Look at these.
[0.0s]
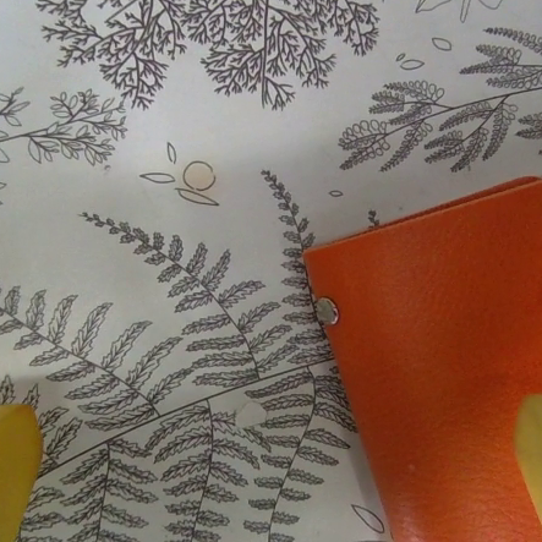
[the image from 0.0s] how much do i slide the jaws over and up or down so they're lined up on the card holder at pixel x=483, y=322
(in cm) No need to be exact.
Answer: right 4 cm; up 2 cm
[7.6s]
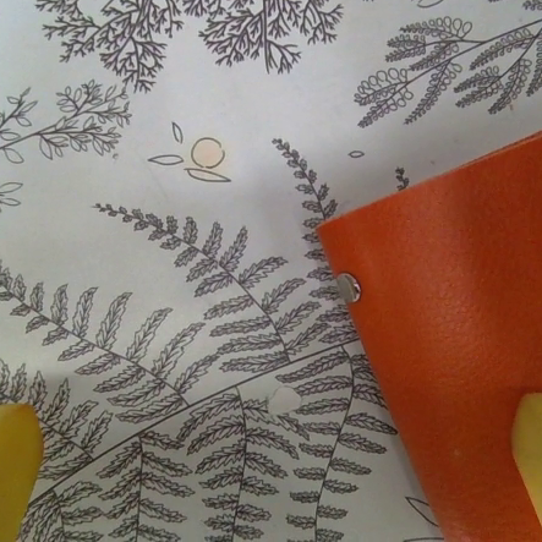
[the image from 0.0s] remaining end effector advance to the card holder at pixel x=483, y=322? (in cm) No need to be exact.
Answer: 1 cm
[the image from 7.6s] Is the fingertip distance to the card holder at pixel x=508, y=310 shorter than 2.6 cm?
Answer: no
